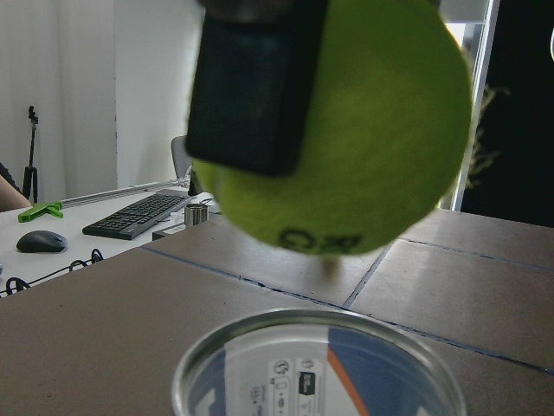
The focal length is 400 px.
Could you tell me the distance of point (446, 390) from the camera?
16.83 inches

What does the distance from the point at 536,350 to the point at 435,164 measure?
1.768 ft

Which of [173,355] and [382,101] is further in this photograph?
[173,355]

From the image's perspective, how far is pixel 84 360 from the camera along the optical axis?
42.9 centimetres

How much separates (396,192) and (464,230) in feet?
3.40

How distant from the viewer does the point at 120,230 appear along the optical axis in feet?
3.52

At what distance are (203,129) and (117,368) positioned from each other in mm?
396

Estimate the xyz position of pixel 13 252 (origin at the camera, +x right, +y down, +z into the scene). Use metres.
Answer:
(-0.606, 0.097, 0.922)

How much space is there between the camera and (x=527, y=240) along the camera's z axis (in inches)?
39.46

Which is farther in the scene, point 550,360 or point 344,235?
point 550,360

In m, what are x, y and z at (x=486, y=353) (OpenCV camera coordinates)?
(0.261, 0.179, 0.503)

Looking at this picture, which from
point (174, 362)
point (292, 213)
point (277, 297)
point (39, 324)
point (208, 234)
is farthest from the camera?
point (208, 234)

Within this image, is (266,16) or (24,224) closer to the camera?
(266,16)

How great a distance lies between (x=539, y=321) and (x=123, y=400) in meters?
0.58

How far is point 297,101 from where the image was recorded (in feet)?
0.31

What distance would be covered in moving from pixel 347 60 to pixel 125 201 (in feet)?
4.69

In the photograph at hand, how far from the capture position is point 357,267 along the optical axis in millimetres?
742

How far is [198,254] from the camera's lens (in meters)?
0.74

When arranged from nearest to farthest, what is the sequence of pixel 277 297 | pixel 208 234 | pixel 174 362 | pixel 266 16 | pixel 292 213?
pixel 266 16, pixel 292 213, pixel 174 362, pixel 277 297, pixel 208 234

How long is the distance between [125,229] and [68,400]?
75.2cm

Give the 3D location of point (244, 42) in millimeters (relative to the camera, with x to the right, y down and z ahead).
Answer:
(-7, -38, 90)

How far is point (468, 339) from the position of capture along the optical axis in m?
0.53

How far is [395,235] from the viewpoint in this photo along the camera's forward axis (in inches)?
4.73
